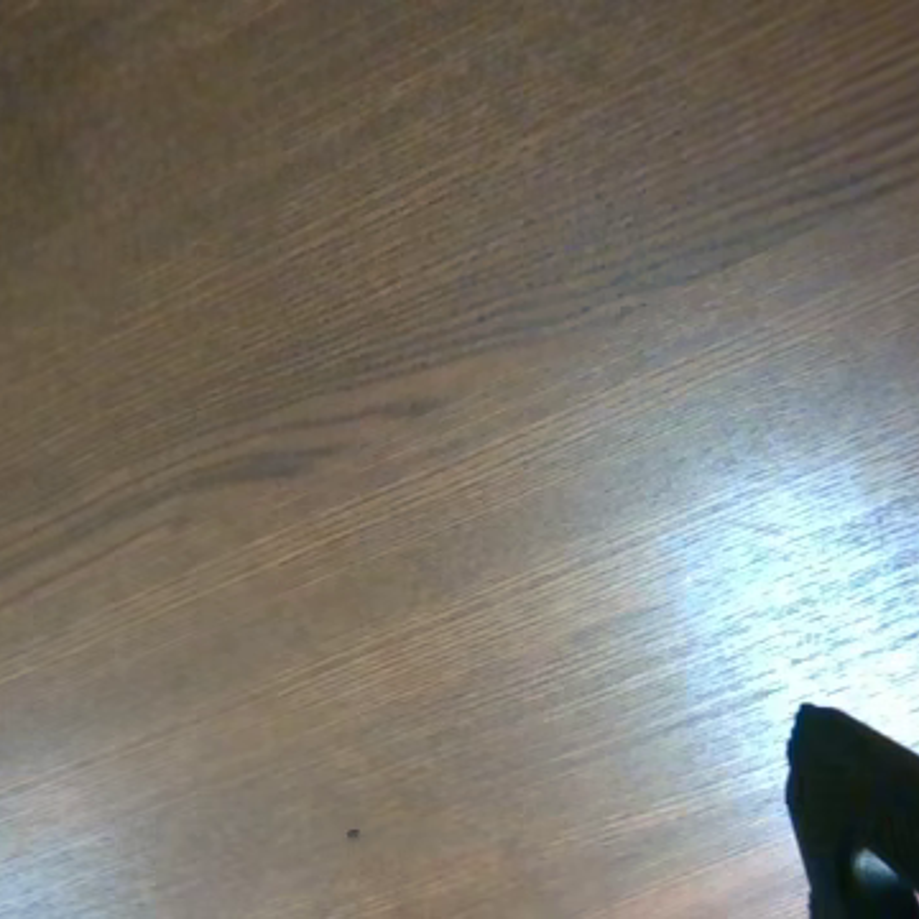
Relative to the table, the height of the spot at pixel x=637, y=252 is 0.0 cm.
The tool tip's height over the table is 19.6 cm.
